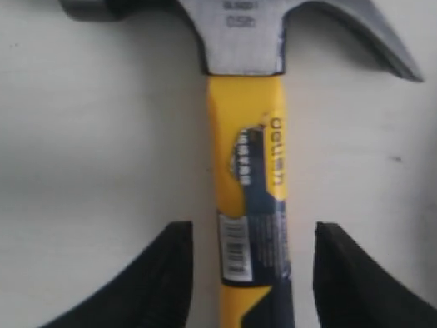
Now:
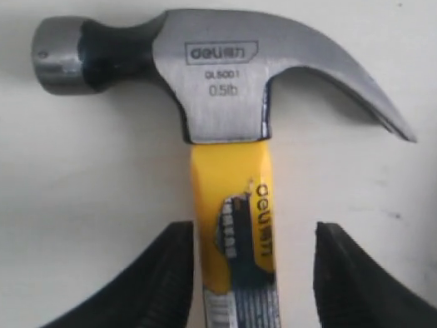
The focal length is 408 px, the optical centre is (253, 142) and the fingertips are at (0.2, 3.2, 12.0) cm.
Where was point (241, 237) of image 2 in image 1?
[255, 167]
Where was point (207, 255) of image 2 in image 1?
[223, 181]
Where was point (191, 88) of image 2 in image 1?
[209, 18]
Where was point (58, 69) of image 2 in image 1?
out of view
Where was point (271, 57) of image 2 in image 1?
out of view
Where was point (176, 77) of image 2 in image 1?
[195, 6]
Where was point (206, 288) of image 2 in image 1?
[221, 213]
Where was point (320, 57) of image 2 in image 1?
out of view
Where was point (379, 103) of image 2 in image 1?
[389, 41]
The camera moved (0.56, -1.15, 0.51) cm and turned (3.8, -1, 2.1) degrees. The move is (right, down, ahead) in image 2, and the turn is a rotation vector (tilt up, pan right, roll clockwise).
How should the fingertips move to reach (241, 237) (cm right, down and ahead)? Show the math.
Match in image 1: (255, 167)
Lens distortion: small
Corrected for the turn = (255, 167) rotated by (-3.8, 1, -2.1) degrees = (264, 194)
Disparity in y = 194 - 237 = -43 px
Pixels from centre = 194 - 142 = 52 px
Depth = (focal length * move down - pixels from centre * move ahead) / disparity = (408 * (-1.15) - 52 * 0.51) / (-43) = (-469.2 - 26.52) / (-43) = -495.72 / (-43) = 11.5 cm
Right of the camera = (x - centre x) * depth / focal length = (241 - 253) * 11.5 / 408 = -0.3 cm
Down from the camera = (y - centre y) * depth / focal length = (237 - 142) * 11.5 / 408 = 2.7 cm
Offset = (right, down, depth) - fingertips = (-0.3, 2.7, 11.5) - (0.2, 3.2, 12.0) = (-0.5, -0.5, -0.5) cm
Between the fingers? yes
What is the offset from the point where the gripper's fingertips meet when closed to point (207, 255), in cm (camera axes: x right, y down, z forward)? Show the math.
Match in image 1: (223, 181)
Lens distortion: small
Corrected for the turn = (223, 181) rotated by (-3.8, 1, -2.1) degrees = (232, 209)
Disparity in y = 209 - 255 = -46 px
Pixels from centre = 209 - 142 = 67 px
Depth = (focal length * move down - pixels from centre * move ahead) / disparity = (408 * (-1.15) - 67 * 0.51) / (-46) = (-469.2 - 34.17) / (-46) = -503.37 / (-46) = 10.9 cm
Right of the camera = (x - centre x) * depth / focal length = (207 - 253) * 10.9 / 408 = -1.2 cm
Down from the camera = (y - centre y) * depth / focal length = (255 - 142) * 10.9 / 408 = 3.0 cm
Offset = (right, down, depth) - fingertips = (-1.2, 3.0, 10.9) - (0.2, 3.2, 12.0) = (-1.4, -0.2, -1.1) cm
Between the fingers? yes
